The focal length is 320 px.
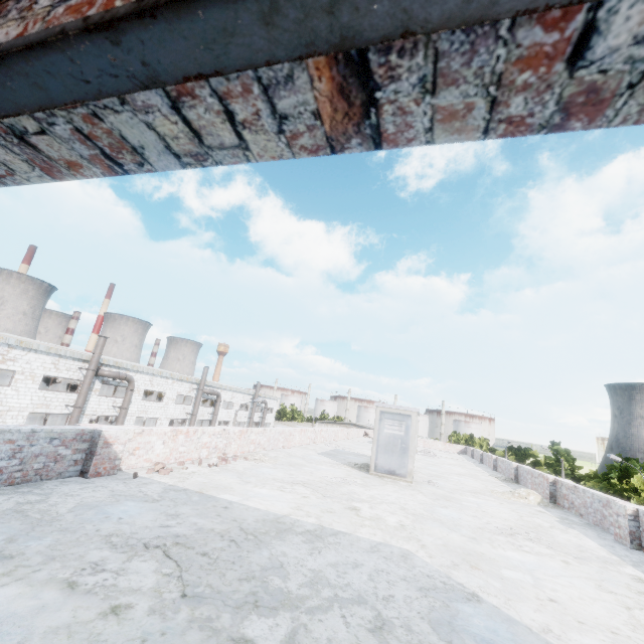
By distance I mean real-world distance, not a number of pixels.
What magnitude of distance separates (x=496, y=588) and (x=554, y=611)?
22.5 inches

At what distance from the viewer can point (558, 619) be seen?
3398 mm

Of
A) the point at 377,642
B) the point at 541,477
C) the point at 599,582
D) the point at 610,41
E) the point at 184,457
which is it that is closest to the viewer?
the point at 610,41

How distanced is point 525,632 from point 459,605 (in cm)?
59

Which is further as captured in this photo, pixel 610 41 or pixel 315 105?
pixel 315 105

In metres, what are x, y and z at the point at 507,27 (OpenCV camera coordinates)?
(0.24, -0.39, 0.42)

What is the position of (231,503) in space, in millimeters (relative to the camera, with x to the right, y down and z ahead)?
(-1521, 3067, 5438)

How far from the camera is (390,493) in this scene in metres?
8.23

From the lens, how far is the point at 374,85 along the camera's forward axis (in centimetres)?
52

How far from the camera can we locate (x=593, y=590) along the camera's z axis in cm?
429

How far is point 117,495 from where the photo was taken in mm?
4941

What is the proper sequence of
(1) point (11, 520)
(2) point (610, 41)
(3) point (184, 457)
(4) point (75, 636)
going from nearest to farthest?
(2) point (610, 41), (4) point (75, 636), (1) point (11, 520), (3) point (184, 457)

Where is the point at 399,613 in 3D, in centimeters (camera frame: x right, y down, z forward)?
(74, 275, 304)

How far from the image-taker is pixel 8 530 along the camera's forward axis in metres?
3.39

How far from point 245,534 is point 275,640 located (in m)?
1.99

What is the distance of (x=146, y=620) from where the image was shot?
2.42m

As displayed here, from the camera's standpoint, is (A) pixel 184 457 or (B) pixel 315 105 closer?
(B) pixel 315 105

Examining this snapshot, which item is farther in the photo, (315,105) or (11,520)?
(11,520)

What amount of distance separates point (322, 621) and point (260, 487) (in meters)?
4.33

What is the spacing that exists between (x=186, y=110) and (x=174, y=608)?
138 inches

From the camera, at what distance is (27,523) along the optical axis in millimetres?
3611

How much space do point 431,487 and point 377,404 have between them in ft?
9.72

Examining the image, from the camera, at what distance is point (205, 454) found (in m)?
8.84
